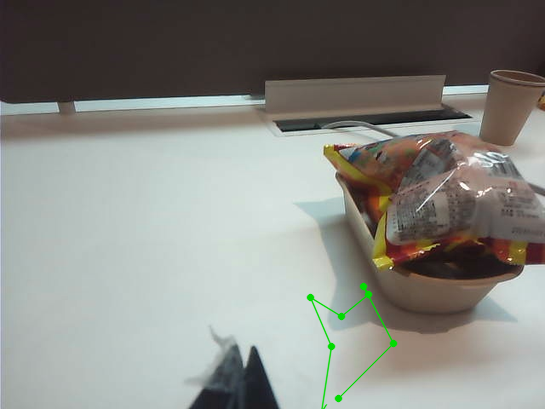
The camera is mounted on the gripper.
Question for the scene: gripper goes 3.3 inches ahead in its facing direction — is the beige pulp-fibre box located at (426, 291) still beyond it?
Yes
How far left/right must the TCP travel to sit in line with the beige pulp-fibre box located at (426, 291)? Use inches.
About 4.4 inches to the right, I think.
